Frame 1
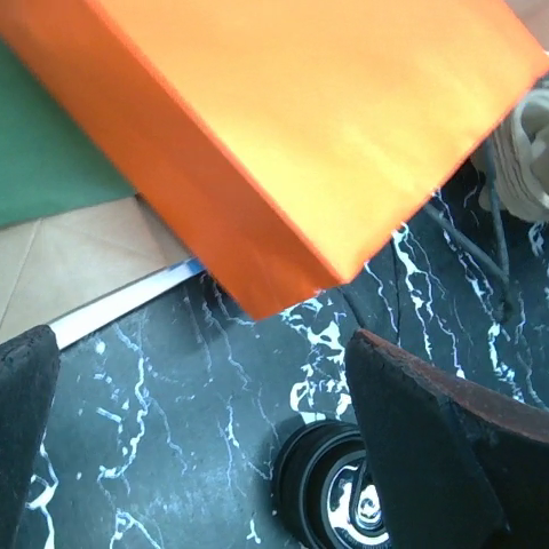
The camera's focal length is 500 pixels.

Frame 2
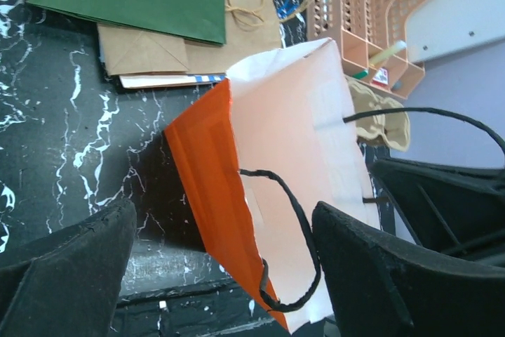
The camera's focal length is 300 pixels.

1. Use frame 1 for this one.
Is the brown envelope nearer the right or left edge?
left
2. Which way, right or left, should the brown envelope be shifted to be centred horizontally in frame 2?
right
